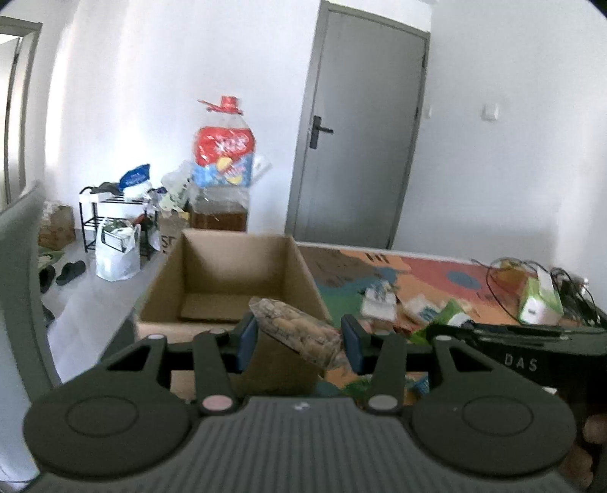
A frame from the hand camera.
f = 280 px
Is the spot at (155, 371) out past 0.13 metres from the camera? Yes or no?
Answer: No
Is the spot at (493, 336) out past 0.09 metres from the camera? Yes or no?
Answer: Yes
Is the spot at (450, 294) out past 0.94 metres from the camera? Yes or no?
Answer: No
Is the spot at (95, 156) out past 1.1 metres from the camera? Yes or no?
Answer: Yes
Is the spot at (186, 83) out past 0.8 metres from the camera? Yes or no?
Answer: Yes
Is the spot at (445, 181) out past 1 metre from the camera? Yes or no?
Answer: Yes
